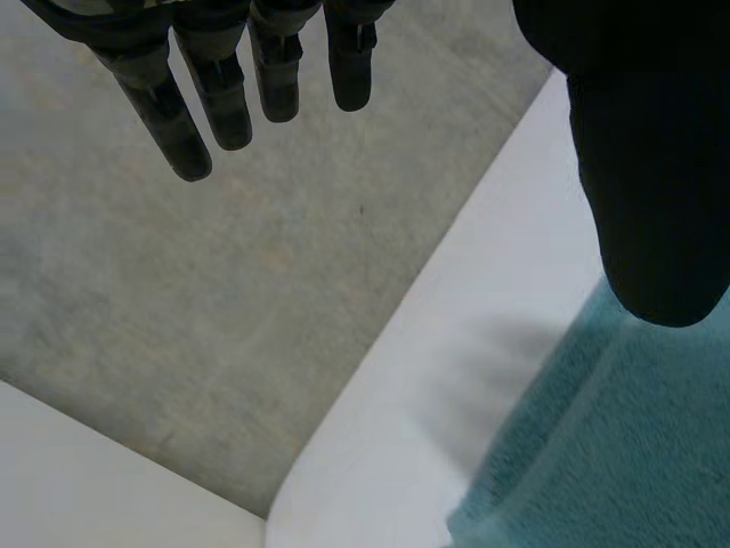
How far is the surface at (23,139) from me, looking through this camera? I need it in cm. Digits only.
45
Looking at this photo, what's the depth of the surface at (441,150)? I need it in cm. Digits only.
53
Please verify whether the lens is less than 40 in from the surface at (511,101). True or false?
true
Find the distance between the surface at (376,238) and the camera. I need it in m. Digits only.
0.53
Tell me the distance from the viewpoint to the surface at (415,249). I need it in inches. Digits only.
21
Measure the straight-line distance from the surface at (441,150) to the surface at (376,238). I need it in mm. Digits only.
132
